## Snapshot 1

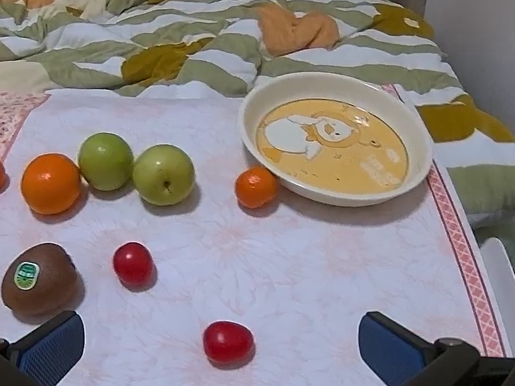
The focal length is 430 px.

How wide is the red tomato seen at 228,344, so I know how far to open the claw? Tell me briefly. Somewhere near 3.6 cm.
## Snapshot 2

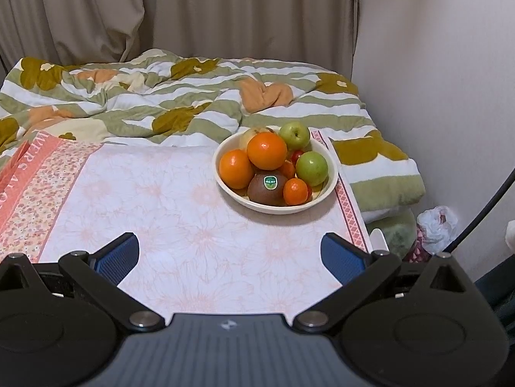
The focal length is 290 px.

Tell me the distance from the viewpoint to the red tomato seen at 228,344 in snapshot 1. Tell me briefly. Approximately 28.2 cm.
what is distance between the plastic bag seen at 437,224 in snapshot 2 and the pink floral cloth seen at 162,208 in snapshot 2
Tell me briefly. Roughly 78.2 cm in a straight line.
